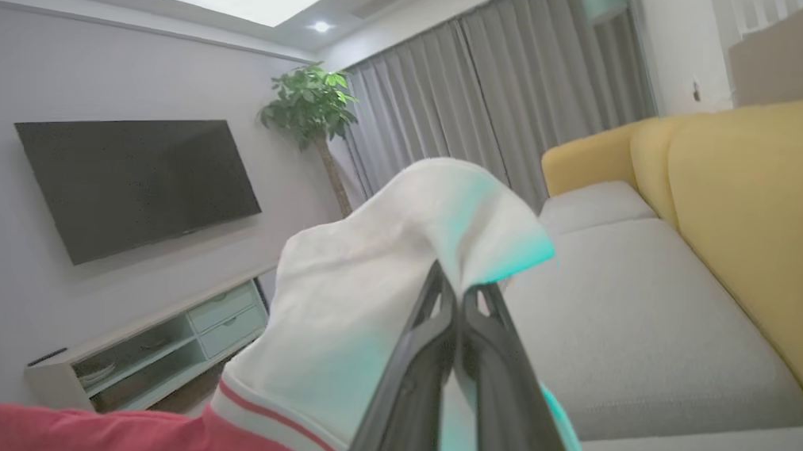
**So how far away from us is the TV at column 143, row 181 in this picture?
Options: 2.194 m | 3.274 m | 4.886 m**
2.194 m

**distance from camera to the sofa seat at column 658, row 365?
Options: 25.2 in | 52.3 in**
25.2 in

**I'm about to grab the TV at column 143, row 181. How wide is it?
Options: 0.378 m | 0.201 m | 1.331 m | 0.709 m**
0.709 m

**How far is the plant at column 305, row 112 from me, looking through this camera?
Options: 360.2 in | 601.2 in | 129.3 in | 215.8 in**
129.3 in

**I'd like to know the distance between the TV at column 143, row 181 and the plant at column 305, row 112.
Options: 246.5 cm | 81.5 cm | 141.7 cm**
141.7 cm

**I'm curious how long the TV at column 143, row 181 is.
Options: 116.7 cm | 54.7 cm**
116.7 cm

